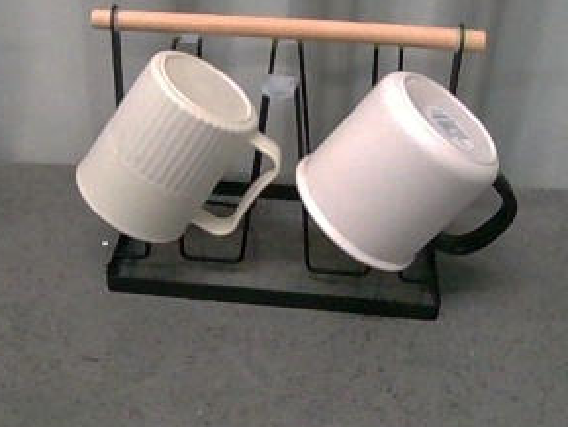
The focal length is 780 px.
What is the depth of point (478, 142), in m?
0.450
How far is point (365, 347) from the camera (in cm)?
49.3
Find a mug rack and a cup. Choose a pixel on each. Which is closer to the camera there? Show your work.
Mug rack: at (277, 261), depth ~ 56.4 cm
Cup: at (187, 118), depth ~ 44.4 cm
Compare the depths: 44.4 < 56.4
Closer to the camera: cup
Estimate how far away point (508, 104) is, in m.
0.662
